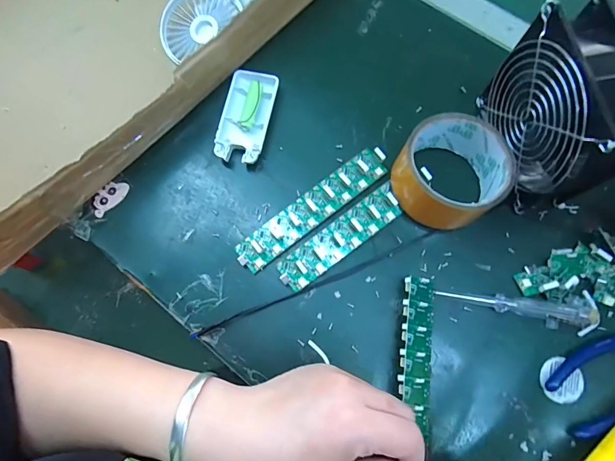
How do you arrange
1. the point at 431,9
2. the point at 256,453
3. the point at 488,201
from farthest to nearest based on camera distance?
the point at 431,9 → the point at 488,201 → the point at 256,453

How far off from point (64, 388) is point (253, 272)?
0.526 feet

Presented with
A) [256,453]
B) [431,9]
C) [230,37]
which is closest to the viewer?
[256,453]

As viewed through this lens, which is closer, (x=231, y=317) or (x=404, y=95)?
(x=231, y=317)

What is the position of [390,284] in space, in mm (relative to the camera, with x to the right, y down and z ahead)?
(73, 47, 329)

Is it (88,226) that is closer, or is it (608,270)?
(608,270)

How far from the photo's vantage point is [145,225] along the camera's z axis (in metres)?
0.353

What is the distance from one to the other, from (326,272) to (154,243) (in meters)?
0.160

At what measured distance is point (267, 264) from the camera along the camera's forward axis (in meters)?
0.335

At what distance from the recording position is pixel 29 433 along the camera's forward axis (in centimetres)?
24.8

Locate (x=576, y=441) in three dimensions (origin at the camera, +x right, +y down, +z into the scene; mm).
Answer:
(206, 161, 289)

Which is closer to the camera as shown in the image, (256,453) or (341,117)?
(256,453)

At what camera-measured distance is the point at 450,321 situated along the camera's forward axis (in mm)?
320

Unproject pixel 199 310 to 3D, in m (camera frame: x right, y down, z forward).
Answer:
(-0.095, 0.070, 0.331)

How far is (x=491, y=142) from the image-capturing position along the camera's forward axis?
12.56 inches

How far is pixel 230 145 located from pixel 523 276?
287 millimetres

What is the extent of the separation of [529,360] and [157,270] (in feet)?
1.070

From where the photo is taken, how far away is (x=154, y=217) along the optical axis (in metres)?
0.355

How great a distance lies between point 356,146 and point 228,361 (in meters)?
0.229

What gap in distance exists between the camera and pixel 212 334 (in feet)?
1.067

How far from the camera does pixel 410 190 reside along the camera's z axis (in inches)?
13.10

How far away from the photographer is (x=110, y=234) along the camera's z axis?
0.352 meters

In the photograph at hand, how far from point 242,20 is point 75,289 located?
3.250ft
